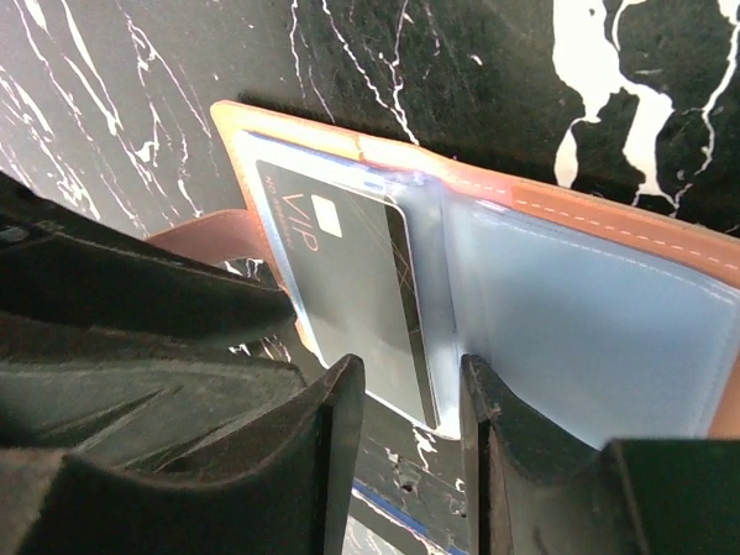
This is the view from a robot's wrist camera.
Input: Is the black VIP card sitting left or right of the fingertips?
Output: Left
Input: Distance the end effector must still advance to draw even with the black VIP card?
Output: 0.8 in
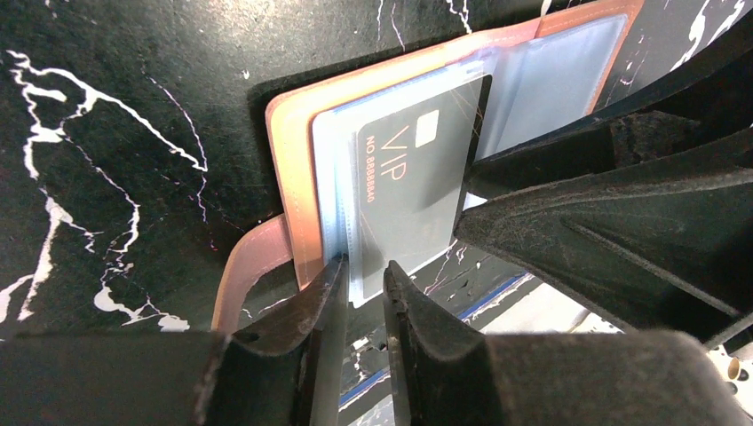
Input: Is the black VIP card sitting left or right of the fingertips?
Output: Right
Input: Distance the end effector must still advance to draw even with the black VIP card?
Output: 0.6 in
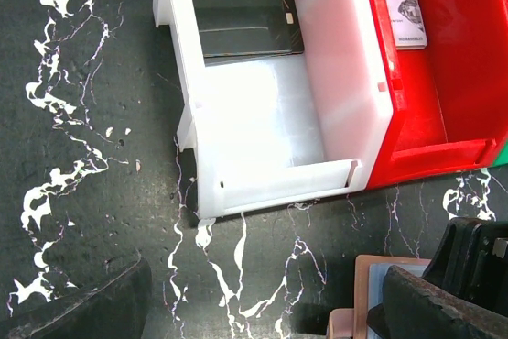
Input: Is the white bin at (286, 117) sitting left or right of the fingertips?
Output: Right
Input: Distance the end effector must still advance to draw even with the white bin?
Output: 6.7 in
